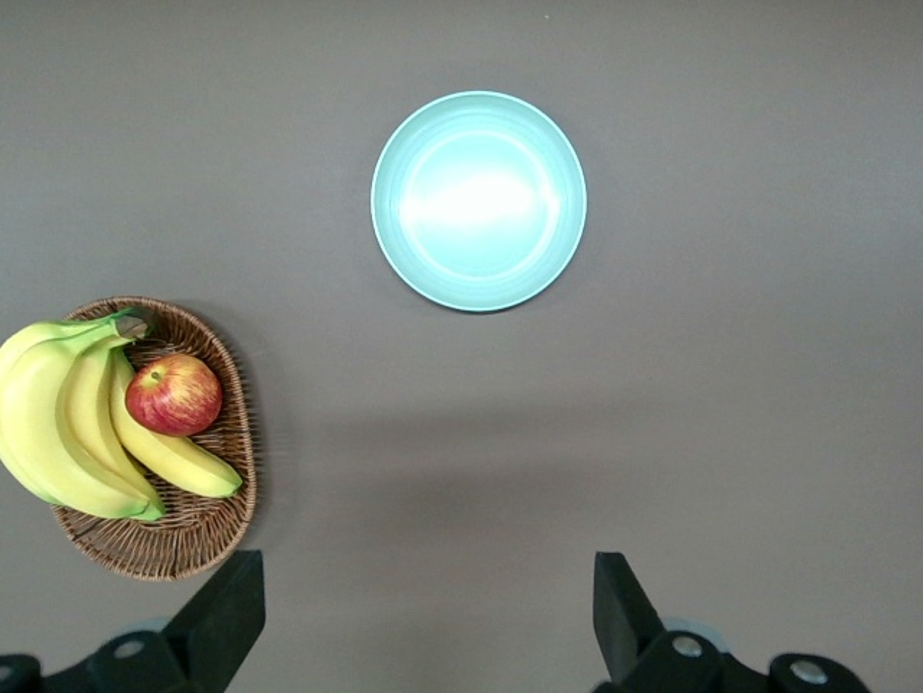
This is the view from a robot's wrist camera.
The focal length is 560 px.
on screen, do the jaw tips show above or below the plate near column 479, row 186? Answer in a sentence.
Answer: The jaw tips appear below the plate near column 479, row 186 in the shot.
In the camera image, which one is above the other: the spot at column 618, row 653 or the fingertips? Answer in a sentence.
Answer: In the camera image, the fingertips are above the spot at column 618, row 653.
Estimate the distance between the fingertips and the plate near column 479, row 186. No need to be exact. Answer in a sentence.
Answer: Measured at the fingertips, my distance to the plate near column 479, row 186 is 17 in.
